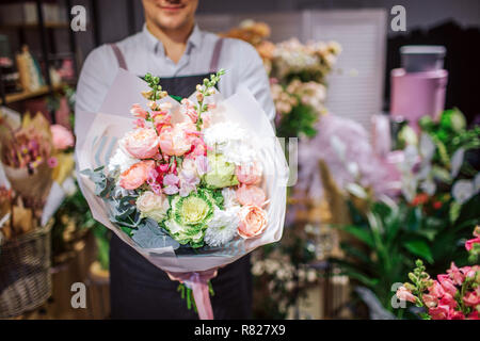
<question>For this image, determine the depth of the green flower at (190, 217).</question>
<answer>around 1.25 meters</answer>
<question>Give me the width of the bouquet at (184, 177), please.</question>
<answer>around 0.41 meters</answer>
<question>The green flower at (190, 217), length end to end?</question>
<answer>around 0.11 meters</answer>
